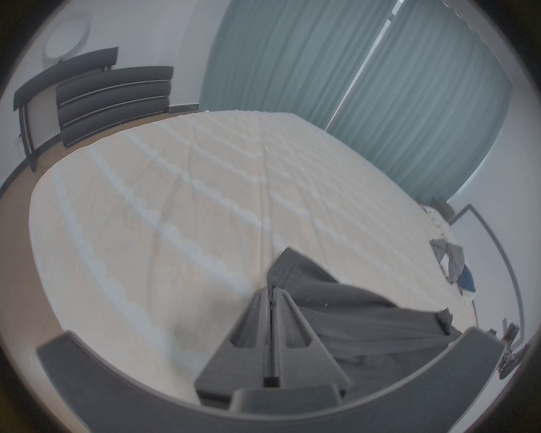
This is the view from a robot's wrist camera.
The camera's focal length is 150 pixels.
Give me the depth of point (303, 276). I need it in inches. It's 5.7 inches away.
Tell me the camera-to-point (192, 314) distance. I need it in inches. It's about 3.7 inches away.
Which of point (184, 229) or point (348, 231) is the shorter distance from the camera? Point (184, 229), by the look of it.
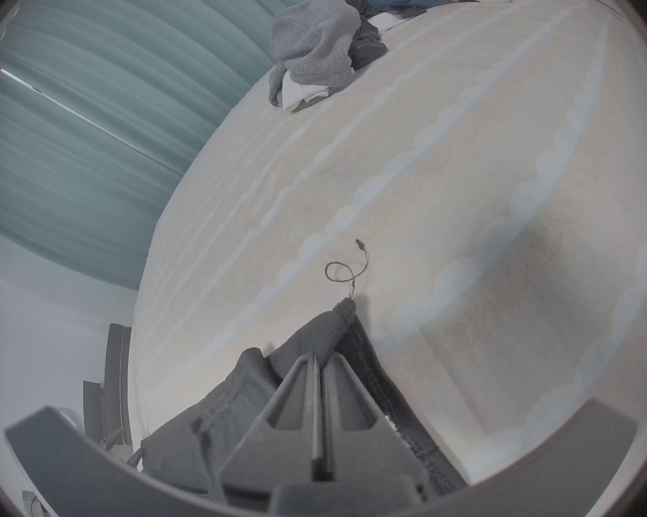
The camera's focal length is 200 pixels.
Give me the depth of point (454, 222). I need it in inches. It's 3.6 inches away.
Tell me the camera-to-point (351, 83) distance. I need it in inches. It's about 7.7 inches away.
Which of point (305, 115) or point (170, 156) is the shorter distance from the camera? Point (305, 115), by the look of it.
